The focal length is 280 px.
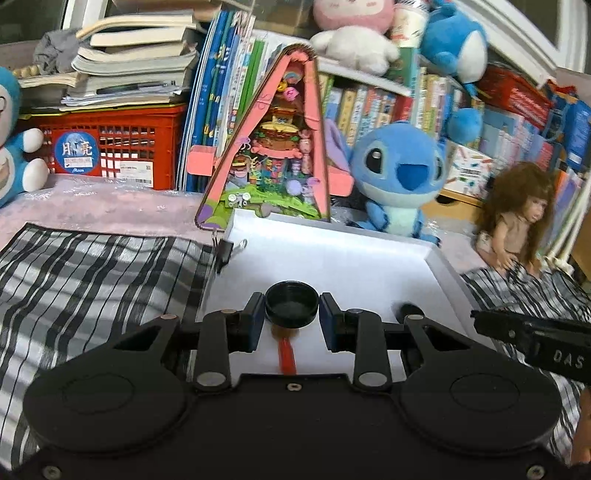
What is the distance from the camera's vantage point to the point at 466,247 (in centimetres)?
47.5

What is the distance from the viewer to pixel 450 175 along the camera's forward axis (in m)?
0.479

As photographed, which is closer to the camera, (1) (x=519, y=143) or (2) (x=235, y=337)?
(2) (x=235, y=337)

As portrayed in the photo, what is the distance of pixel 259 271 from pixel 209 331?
8.33 inches

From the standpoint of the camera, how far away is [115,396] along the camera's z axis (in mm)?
45

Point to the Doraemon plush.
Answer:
(15, 148)

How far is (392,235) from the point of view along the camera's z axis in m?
0.379

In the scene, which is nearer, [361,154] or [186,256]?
[186,256]

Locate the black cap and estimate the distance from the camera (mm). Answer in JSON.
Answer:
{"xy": [292, 305], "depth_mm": 165}

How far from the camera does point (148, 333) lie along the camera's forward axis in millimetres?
78

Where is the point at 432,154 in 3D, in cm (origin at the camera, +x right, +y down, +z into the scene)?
(19.2, -10.7, 33.7)

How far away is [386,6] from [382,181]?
372mm

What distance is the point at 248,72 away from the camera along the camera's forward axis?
1.169ft

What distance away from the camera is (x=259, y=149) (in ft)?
1.081

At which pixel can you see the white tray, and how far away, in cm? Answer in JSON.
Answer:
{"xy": [332, 255], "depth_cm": 34.8}

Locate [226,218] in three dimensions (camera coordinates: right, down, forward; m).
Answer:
(-0.087, -0.018, 0.352)

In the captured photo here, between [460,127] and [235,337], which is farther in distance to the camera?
[460,127]

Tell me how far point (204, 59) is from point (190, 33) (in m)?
0.048

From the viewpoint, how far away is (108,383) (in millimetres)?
48

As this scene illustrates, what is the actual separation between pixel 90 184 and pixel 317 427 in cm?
45.7
